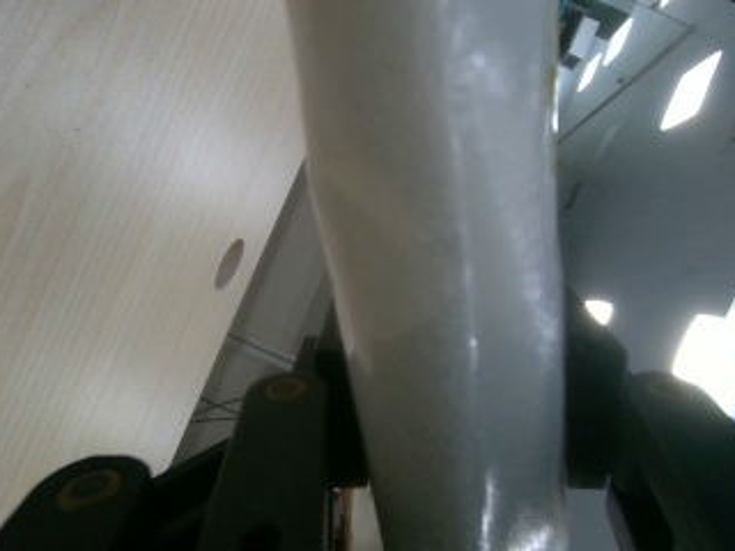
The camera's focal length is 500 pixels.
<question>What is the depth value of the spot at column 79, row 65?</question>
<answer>About 0.190 m.</answer>
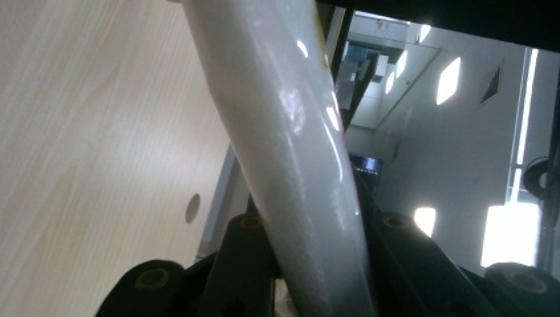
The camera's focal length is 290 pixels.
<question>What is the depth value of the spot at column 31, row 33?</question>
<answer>About 0.164 m.</answer>
